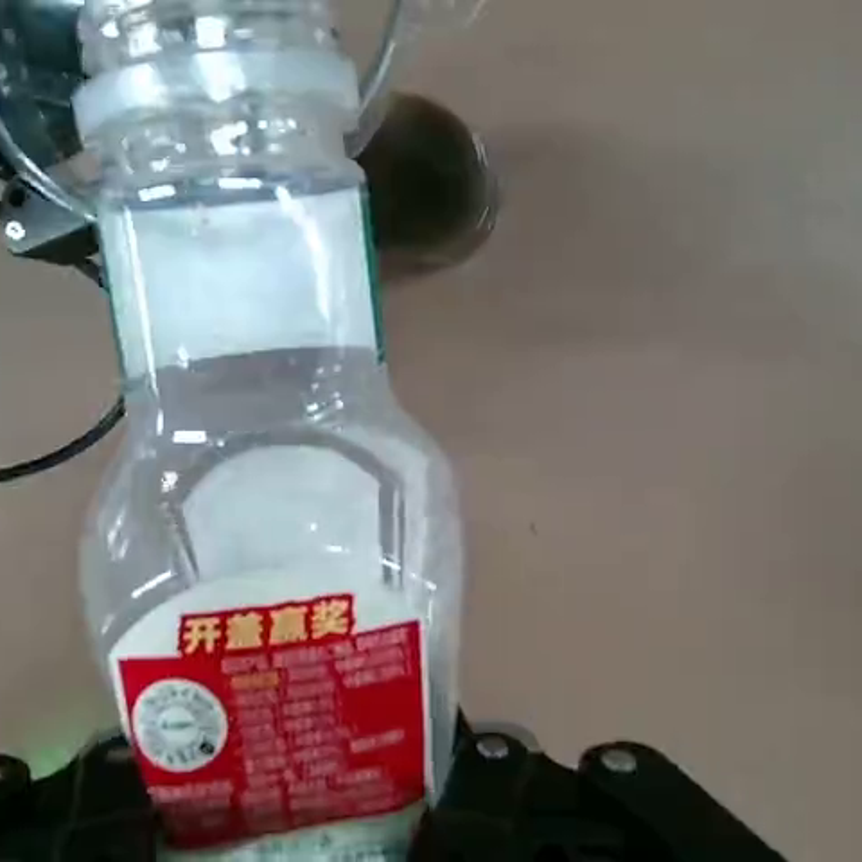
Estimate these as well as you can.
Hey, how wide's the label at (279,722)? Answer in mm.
39 mm
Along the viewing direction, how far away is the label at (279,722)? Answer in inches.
About 3.5 in from the camera.
